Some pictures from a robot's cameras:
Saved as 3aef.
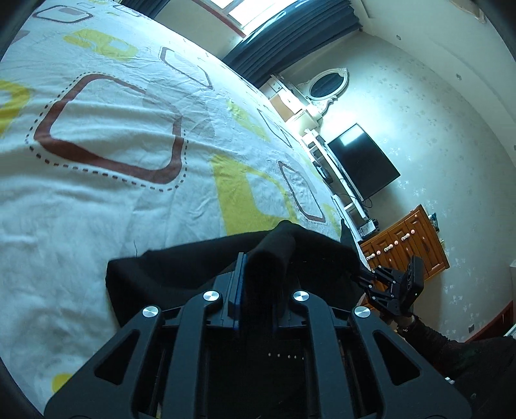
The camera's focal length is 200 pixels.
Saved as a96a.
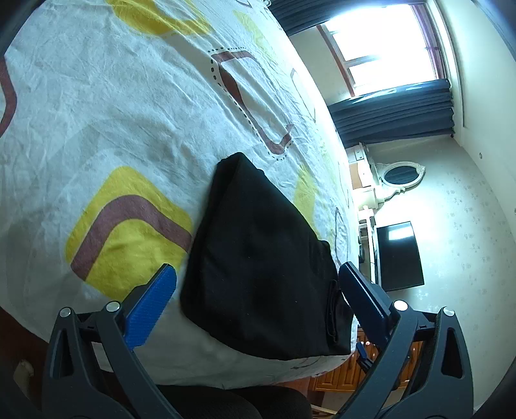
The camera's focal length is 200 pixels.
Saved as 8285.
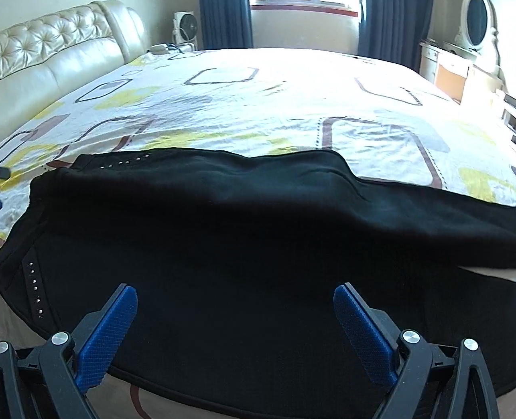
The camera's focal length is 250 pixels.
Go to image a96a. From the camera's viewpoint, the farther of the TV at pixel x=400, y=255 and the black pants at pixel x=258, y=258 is the TV.
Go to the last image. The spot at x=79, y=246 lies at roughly 22 centimeters from the camera.
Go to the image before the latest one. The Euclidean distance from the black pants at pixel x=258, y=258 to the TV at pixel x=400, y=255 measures 220 centimeters.
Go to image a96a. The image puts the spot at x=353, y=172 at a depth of 263 centimeters.
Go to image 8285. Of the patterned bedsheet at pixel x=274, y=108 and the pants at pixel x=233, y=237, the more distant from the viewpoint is the patterned bedsheet.
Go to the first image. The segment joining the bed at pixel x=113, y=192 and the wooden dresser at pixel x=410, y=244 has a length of 190 centimeters.
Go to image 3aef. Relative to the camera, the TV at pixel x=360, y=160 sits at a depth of 188 centimeters.
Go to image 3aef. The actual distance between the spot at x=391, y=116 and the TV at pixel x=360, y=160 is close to 87 centimeters.
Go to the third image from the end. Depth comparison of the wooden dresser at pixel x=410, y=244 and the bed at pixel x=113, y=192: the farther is the wooden dresser.
